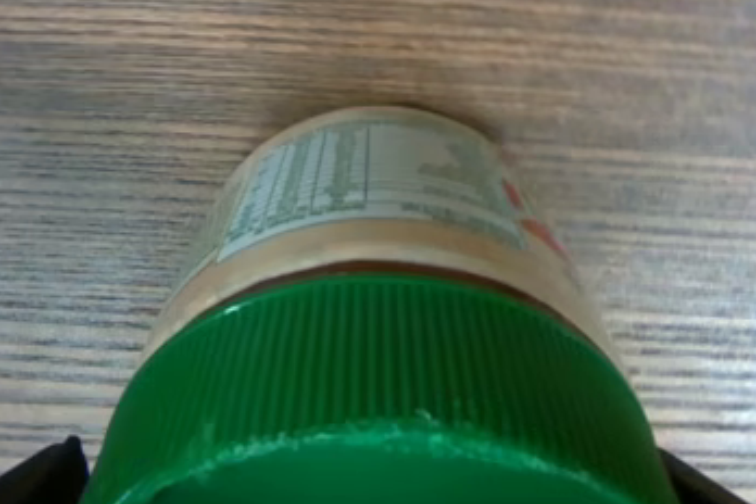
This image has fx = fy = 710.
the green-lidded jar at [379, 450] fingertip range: 0.039 m
